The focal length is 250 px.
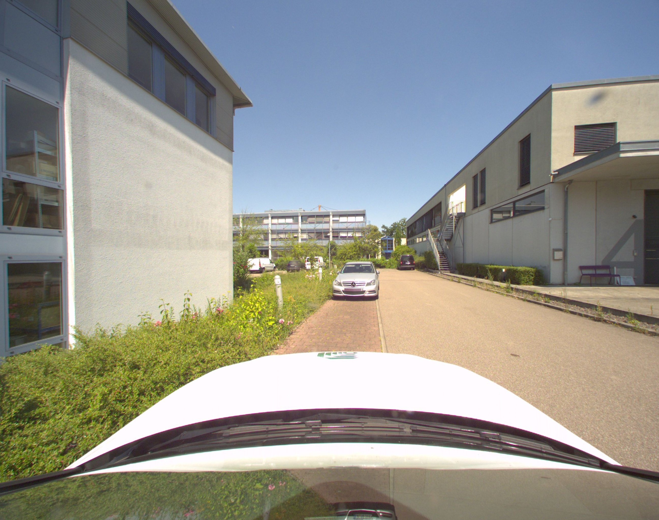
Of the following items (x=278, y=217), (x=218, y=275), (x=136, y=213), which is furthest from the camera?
(x=278, y=217)

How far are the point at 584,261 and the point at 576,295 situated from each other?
4.19 meters

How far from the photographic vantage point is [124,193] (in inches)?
251

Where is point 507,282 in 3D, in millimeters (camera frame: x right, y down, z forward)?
(9141, 1239, 13016)

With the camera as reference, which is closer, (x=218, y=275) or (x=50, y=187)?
(x=50, y=187)

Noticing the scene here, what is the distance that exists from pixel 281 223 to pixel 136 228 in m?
41.8

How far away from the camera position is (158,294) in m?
7.33

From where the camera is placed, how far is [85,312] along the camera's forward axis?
18.1ft

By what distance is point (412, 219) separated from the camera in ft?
160

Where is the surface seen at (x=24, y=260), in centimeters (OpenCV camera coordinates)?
(-589, 4, 470)

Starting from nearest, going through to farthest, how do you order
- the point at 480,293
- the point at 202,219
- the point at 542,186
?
the point at 202,219 < the point at 480,293 < the point at 542,186

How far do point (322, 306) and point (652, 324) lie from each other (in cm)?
771

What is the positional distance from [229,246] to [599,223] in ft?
54.5

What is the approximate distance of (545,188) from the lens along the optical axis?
1178cm

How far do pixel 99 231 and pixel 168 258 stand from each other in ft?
6.64

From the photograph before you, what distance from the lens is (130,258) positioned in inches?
256

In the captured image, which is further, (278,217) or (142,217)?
(278,217)

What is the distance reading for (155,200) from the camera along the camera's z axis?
23.7 feet

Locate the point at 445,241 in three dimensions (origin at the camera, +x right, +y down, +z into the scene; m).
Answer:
(10.67, -1.58, 23.56)

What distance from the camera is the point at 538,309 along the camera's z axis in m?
7.43

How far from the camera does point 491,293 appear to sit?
35.1 feet

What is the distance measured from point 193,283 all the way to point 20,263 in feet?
13.8

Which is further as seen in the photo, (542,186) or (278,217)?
(278,217)
